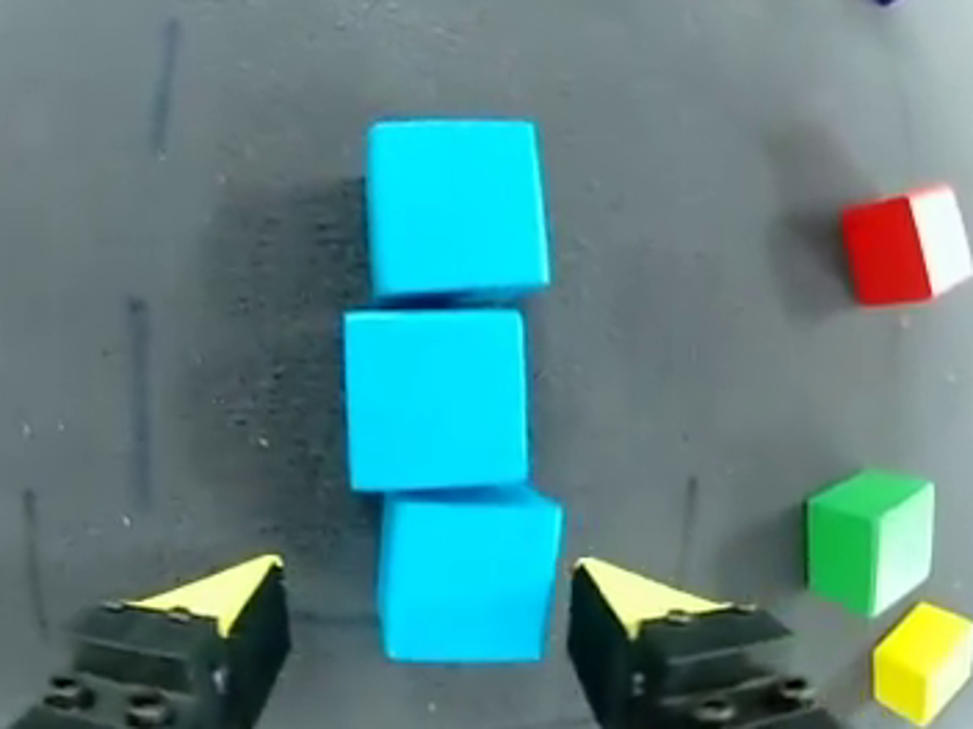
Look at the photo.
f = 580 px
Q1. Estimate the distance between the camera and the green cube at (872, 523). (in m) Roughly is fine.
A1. around 0.11 m

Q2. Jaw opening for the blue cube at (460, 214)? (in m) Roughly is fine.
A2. around 0.03 m

